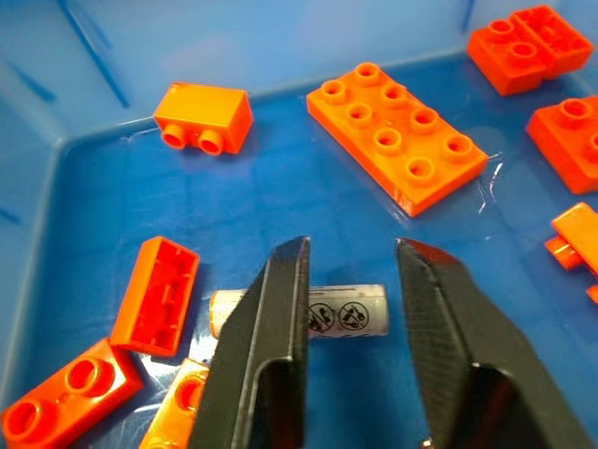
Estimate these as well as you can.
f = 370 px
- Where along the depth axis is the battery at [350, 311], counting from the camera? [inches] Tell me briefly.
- Roughly 4.1 inches from the viewpoint.
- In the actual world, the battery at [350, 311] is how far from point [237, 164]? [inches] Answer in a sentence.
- It's about 3.1 inches.
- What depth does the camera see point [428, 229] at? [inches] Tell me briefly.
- About 5.1 inches from the camera.
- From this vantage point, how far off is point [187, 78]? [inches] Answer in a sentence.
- It's 6.3 inches away.
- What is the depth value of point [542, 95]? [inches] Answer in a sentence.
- Its depth is about 6.1 inches.
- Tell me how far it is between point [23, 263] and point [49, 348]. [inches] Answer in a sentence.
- They're about 1.4 inches apart.
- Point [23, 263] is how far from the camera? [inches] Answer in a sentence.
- The camera is 5.3 inches from point [23, 263].
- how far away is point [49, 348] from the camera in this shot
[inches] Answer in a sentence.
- Point [49, 348] sits about 4.8 inches away.
